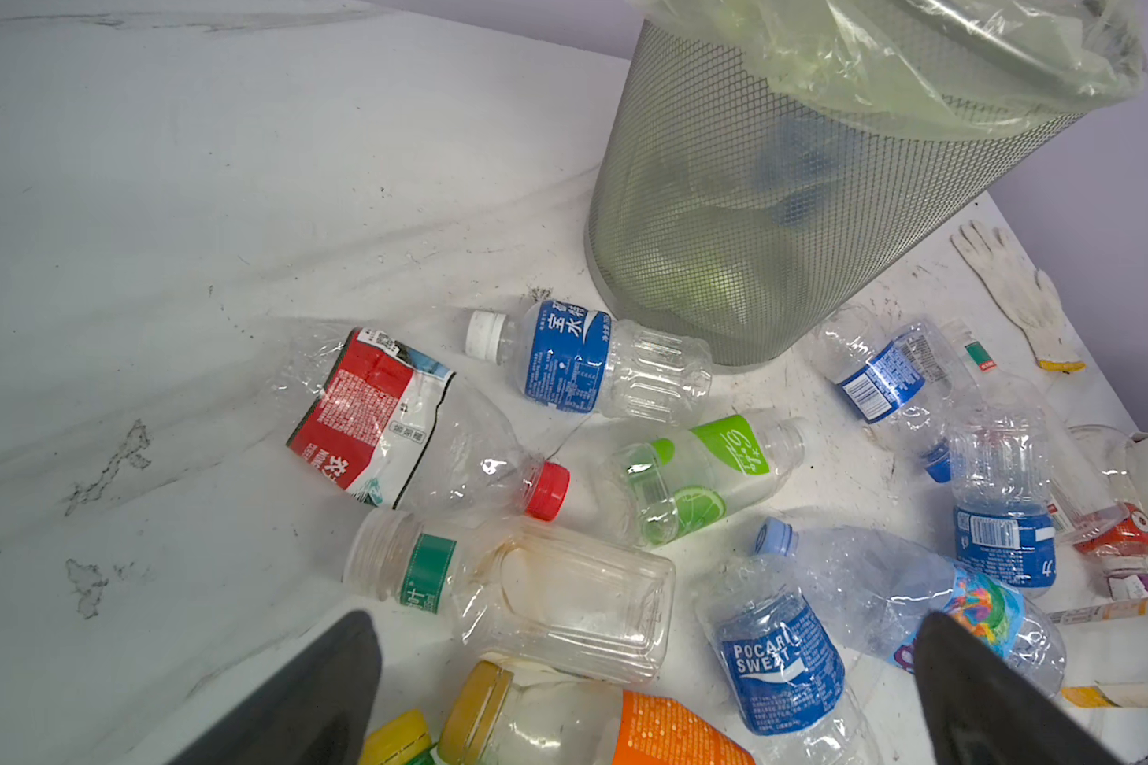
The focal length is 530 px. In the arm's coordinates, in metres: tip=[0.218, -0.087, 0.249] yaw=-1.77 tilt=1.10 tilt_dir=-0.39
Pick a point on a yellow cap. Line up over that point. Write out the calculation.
Yellow cap: at (479, 704)
Where the gripper would land: (493, 702)
Error right in the image ~ -0.007 m
Error up in the image ~ -0.001 m
Image right, in the arm's axes = (cos(yaw), sin(yaw)) = (cos(-1.77), sin(-1.77)) = (-0.198, -0.980)
Image up, in the arm's axes = (-sin(yaw), cos(yaw)) = (0.980, -0.198)
Move = error right * image right + error up * image up = -0.007 * (-0.198, -0.980) + (-0.001) * (0.980, -0.198) = (0.000, 0.007) m
New position = tip + move = (0.218, -0.087) + (0.000, 0.007) = (0.218, -0.080) m
Distance to move = sqrt(0.000**2 + 0.007**2) = 0.007 m
Lined up already (within 0.02 m)? 0.007 < 0.02, so yes
